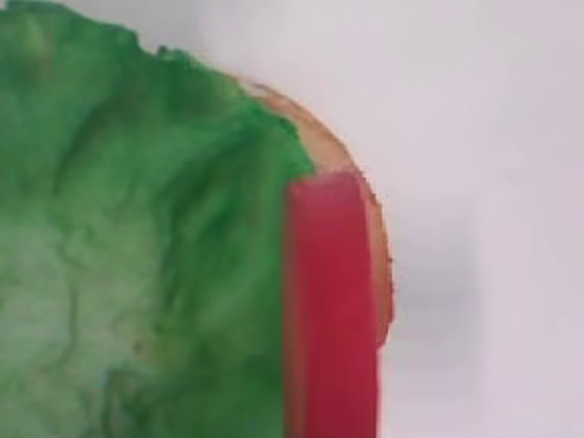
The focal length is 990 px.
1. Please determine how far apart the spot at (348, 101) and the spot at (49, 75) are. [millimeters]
~65 millimeters.
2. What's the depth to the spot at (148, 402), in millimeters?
~176 millimeters.
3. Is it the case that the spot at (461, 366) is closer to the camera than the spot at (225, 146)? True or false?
False.
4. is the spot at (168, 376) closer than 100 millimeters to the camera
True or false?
False.
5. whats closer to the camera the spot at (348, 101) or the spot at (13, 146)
The spot at (13, 146).
